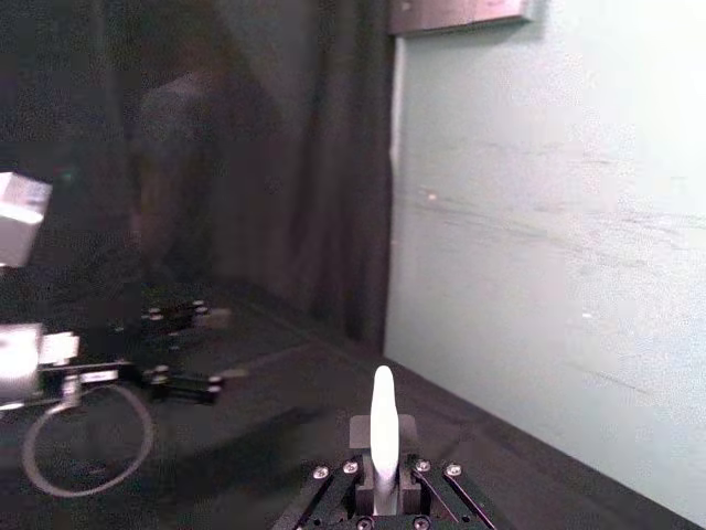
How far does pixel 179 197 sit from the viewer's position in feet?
2.573

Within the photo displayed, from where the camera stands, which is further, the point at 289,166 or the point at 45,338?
the point at 289,166

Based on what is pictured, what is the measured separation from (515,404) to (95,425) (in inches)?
27.07

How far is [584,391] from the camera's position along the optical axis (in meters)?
0.718

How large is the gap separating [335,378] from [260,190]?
446mm

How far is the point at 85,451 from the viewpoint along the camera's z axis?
0.412m

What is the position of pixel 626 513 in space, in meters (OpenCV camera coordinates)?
(0.235, 0.213, 0.369)

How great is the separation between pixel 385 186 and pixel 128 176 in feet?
1.559

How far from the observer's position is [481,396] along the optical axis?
86.6cm

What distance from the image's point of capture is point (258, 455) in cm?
41.7

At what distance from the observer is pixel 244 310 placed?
2.426 ft

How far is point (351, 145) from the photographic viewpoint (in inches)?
34.16

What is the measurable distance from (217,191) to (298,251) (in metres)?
0.204

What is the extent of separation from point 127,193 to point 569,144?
0.725 m

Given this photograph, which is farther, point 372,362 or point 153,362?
point 372,362

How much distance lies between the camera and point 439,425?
470 mm

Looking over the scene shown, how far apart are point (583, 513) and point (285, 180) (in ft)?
2.306

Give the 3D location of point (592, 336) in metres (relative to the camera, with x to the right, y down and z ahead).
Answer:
(0.385, 0.113, 0.692)

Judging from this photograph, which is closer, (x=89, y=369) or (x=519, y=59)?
(x=89, y=369)

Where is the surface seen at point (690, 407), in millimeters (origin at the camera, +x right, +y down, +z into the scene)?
(483, 204, 616)

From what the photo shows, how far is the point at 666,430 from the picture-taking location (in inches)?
25.25

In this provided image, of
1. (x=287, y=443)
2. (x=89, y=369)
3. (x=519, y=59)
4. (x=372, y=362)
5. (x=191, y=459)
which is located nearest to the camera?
(x=89, y=369)

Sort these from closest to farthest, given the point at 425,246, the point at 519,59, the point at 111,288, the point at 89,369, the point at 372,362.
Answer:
the point at 89,369, the point at 372,362, the point at 519,59, the point at 111,288, the point at 425,246
